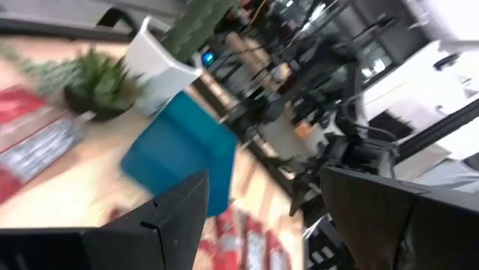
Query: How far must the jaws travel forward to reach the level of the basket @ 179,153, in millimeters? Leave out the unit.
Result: 370
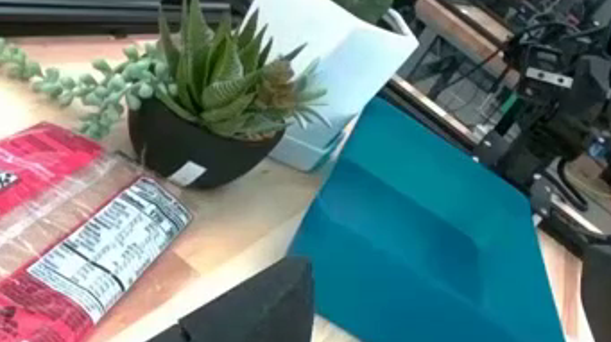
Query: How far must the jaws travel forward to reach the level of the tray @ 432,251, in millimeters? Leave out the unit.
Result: 357
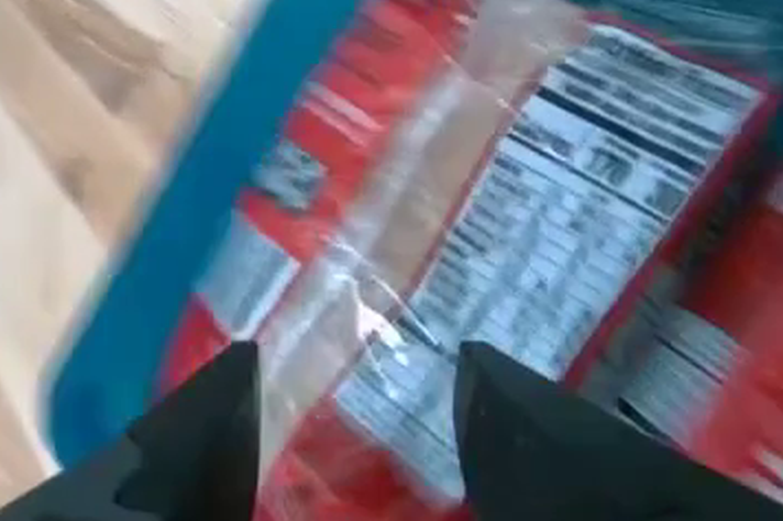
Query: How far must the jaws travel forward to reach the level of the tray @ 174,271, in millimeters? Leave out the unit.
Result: 128
